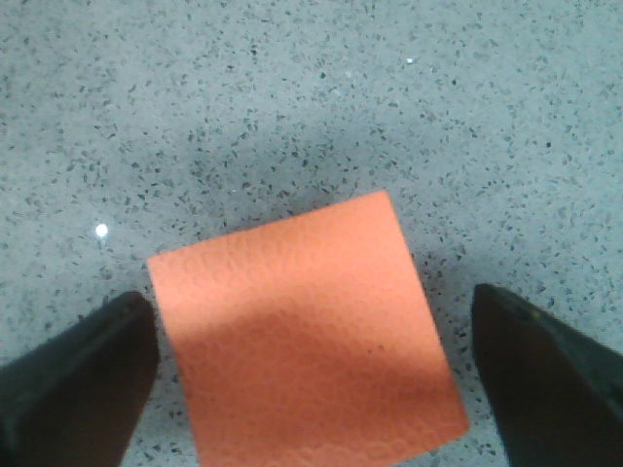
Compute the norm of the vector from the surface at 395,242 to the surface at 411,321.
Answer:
1.8cm.
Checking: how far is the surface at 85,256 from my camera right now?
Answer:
16.5cm.
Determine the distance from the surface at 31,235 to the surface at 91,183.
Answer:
2.6cm.
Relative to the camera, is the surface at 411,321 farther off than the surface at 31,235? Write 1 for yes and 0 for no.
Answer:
0
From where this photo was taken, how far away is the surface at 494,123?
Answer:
19.6cm.
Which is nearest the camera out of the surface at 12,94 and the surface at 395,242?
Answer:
The surface at 395,242.
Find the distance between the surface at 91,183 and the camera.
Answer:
17.2cm.
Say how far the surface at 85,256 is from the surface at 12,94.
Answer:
6.8cm.
